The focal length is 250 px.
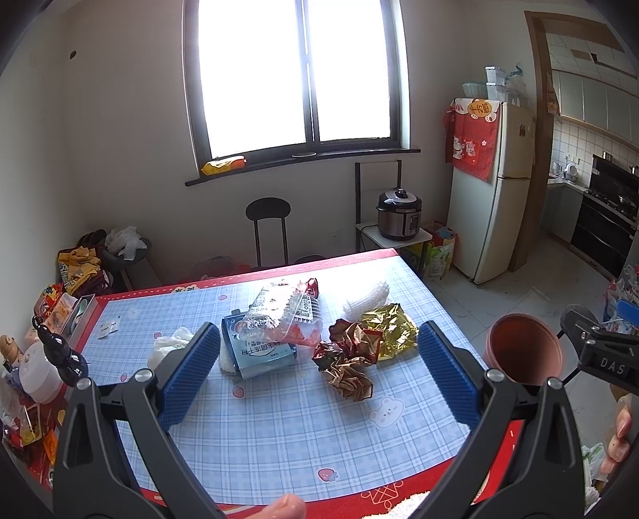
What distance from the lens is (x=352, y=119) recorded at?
1.512m

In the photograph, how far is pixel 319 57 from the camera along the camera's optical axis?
3.930ft

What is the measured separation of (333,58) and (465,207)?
55.44 inches

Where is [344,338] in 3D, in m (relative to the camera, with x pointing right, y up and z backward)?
(0.048, -0.161, -0.466)

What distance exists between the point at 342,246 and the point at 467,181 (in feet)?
3.488

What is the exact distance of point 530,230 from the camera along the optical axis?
5.037ft

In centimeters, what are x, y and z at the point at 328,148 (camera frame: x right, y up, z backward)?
(5.6, 70.8, -151.3)

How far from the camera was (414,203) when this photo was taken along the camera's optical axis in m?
1.338

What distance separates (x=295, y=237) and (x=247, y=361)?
124.2 cm

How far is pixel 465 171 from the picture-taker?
1.467 metres

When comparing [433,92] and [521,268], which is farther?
[521,268]

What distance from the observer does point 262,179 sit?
1.357m

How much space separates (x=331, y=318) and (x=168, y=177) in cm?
120.9

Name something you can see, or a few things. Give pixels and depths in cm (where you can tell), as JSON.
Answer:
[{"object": "gold foil bag", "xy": [389, 329], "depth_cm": 49.0}, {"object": "white foam net", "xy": [368, 298]}, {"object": "white tissue", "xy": [165, 345]}, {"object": "clear plastic wrapper", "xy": [283, 315]}, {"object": "blue packet", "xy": [260, 353], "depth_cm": 44.6}, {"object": "blue checked table", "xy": [279, 430], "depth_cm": 34.1}]

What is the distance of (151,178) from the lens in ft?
3.643

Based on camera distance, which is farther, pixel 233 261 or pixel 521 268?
pixel 521 268

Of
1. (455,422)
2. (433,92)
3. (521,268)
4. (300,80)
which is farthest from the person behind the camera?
(521,268)

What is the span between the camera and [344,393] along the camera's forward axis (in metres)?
0.376
